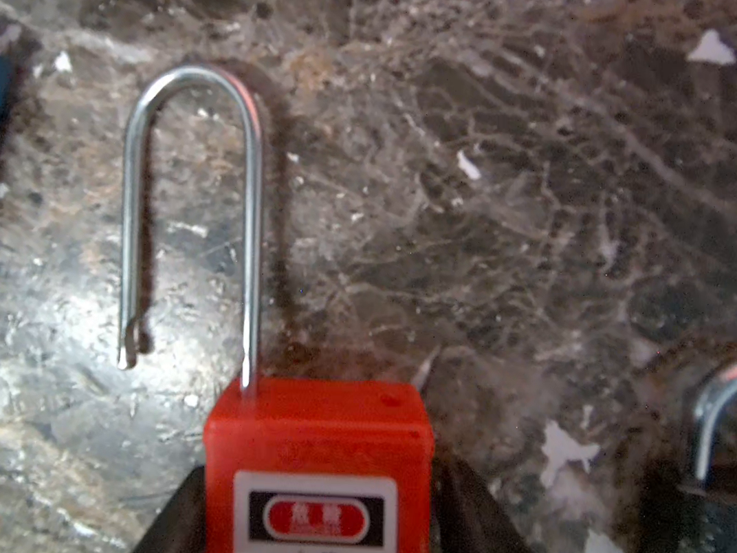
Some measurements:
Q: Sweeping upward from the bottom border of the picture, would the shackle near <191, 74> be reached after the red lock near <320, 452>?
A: yes
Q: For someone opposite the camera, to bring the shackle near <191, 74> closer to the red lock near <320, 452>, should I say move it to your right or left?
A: left
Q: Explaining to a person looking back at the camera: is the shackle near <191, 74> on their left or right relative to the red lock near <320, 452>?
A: right
